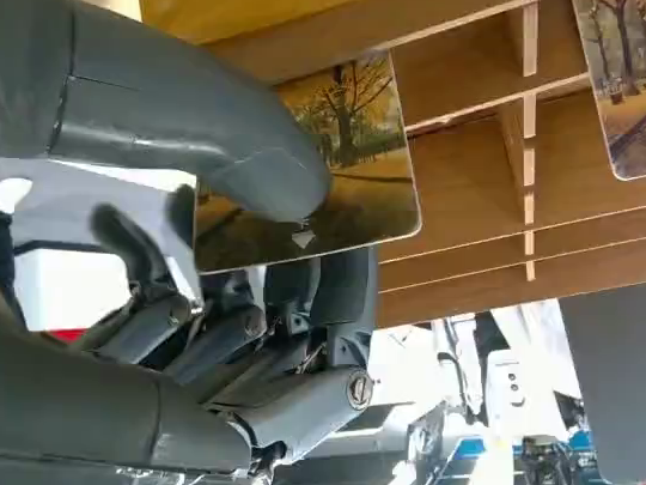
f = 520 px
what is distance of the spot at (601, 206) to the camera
21.6 centimetres
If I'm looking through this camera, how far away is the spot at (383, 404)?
790.0 centimetres
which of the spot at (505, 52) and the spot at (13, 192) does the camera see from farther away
the spot at (13, 192)
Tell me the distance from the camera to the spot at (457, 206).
23.8 centimetres
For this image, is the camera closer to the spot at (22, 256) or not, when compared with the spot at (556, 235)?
nope
